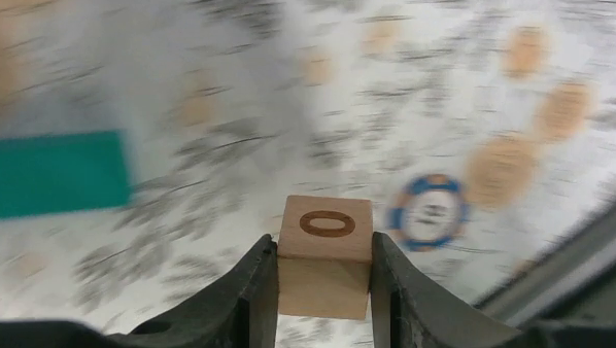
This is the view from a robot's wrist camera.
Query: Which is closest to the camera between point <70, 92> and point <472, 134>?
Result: Point <70, 92>
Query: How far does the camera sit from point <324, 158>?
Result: Approx. 7.4in
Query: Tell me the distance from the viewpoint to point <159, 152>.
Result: Approx. 6.7in
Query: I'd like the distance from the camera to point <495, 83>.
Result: Approx. 7.6in
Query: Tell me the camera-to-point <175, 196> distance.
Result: Approx. 7.0in
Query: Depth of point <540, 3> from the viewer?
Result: Approx. 7.2in
